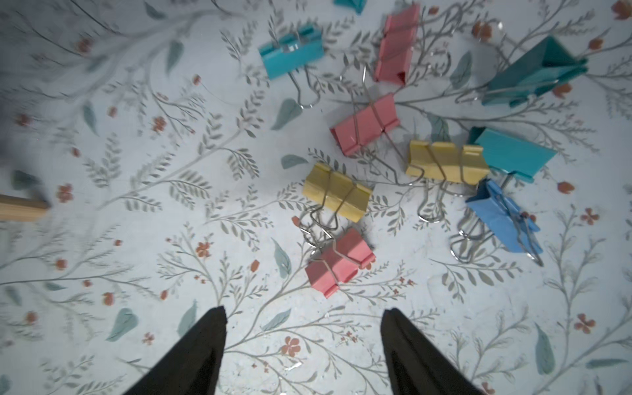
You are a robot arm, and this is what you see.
Input: For a robot that picked up the teal clip seen at (510, 154), which way would it carry it to reach the pink binder clip seen at (347, 255), left or right in the frame?
Output: left
Input: Does the blue clip seen at (494, 207) appear to the left or to the right of the yellow clip seen at (354, 206) in the frame?
Output: right
Input: The teal clip seen at (510, 154) won't move. To reach it, does the pink binder clip seen at (347, 255) go up or down in the image?
Output: up
Input: Is the yellow clip seen at (354, 206) too wide to fit between the fingers when they open to 61mm? Write 1 for yes and 0 for no.
Output: 0
